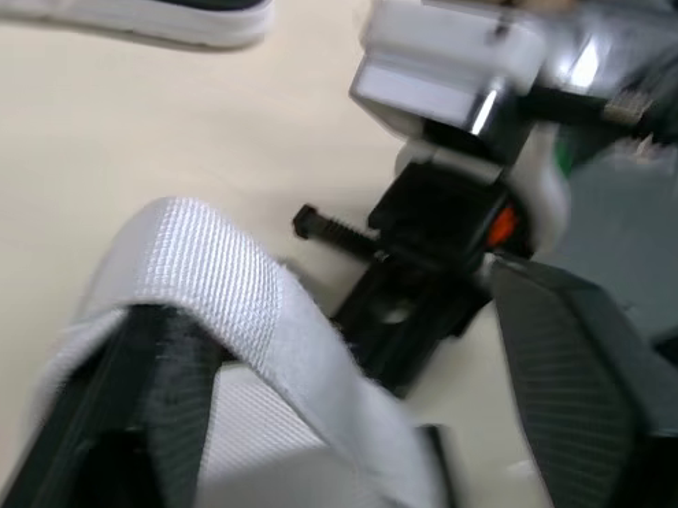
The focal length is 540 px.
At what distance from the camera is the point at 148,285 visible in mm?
75

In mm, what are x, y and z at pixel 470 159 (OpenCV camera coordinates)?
(41, -30, 170)

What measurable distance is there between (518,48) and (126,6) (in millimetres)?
270

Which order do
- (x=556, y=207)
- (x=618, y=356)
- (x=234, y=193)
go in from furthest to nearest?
(x=234, y=193) > (x=556, y=207) > (x=618, y=356)

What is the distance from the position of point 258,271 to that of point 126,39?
0.969ft

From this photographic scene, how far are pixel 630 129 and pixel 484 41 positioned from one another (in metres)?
0.04

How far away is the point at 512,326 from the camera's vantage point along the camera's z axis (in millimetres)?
98

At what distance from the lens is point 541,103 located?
0.455ft

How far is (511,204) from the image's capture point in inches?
6.87

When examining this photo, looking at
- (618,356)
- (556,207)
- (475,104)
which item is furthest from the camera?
(556,207)

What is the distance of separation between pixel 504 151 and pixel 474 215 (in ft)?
0.08

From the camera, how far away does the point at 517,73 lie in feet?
0.43

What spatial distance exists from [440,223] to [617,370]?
0.11 m

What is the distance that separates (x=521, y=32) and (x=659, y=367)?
0.304 ft

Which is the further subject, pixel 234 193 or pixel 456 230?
pixel 234 193

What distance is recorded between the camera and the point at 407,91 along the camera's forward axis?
141 mm

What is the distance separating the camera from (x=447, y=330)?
0.626ft

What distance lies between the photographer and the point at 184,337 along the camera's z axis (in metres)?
0.07

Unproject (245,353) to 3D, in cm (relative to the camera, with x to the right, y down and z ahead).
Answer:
(-1.4, 1.5, 8.4)

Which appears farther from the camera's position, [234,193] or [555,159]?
[234,193]

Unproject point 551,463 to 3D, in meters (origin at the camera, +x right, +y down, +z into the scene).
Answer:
(0.030, 0.030, 0.079)

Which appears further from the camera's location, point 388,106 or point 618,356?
point 388,106

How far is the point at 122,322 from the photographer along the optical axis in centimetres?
7.1
